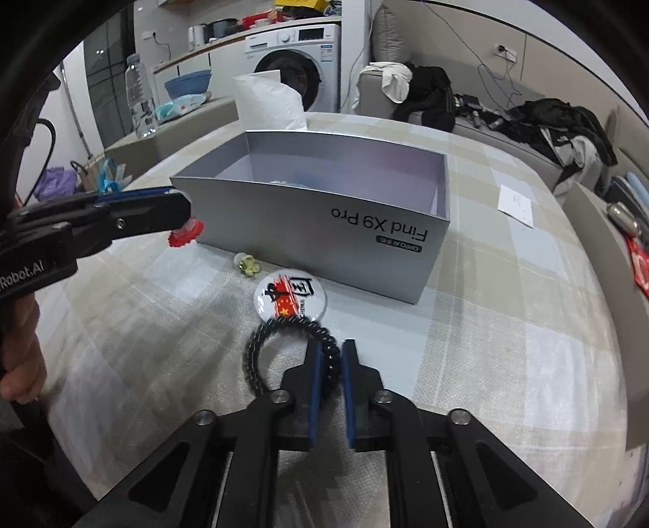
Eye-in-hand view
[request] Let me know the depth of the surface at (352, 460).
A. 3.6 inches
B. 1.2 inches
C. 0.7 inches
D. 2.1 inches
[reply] A.
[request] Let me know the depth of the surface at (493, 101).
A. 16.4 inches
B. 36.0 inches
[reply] B.
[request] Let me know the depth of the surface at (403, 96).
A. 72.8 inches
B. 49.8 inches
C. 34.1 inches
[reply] C.
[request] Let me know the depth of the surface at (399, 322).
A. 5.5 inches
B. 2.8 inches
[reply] A.
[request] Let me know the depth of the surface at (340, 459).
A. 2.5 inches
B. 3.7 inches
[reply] B.
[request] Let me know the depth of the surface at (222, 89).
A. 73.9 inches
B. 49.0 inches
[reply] B.
